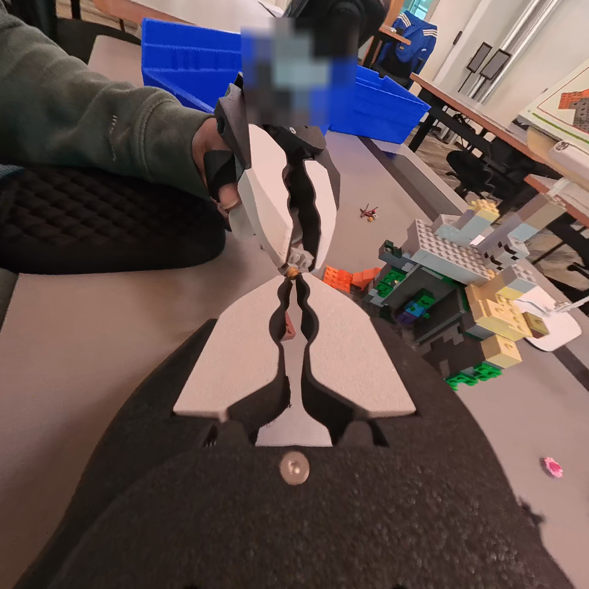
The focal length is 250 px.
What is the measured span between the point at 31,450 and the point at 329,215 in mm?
217

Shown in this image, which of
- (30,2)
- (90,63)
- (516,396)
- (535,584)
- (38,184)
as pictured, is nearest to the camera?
(535,584)

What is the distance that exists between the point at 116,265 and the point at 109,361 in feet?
0.27

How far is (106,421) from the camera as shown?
0.15m

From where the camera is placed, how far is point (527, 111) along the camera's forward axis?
1.166 feet

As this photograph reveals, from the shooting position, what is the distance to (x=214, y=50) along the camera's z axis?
0.42 meters

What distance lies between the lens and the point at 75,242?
19.3cm

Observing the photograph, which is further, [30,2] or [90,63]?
[30,2]

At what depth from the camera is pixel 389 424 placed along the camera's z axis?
0.201 ft

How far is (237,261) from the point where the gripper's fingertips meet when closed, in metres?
0.13

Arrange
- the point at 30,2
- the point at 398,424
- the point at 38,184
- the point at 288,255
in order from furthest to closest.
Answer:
the point at 30,2 → the point at 38,184 → the point at 288,255 → the point at 398,424

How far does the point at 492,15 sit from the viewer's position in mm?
3509

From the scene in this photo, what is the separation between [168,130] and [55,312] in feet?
0.57

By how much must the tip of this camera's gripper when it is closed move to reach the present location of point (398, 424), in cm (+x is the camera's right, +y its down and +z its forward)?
(2.6, 4.1, -8.3)

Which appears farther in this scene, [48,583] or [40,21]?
[40,21]

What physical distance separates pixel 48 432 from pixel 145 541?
0.16m

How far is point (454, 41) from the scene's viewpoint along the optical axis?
3.79m

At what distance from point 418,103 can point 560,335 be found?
0.61 meters

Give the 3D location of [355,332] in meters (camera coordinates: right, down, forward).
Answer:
(0.022, 0.014, 0.089)

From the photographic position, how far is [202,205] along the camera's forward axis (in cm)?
26.8

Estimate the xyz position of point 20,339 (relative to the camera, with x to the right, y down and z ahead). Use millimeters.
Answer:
(-178, 29, 161)

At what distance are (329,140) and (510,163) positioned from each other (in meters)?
1.52

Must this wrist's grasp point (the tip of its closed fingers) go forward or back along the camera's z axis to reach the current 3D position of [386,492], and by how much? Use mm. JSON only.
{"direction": "back", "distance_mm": 98}

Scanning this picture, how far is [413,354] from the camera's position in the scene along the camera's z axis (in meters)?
0.08

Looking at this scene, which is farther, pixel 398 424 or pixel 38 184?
pixel 38 184

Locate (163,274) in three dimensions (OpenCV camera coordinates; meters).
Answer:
(-0.119, -0.018, 0.224)

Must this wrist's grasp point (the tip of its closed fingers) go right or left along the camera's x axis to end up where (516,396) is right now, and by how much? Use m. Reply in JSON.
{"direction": "right", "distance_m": 0.240}
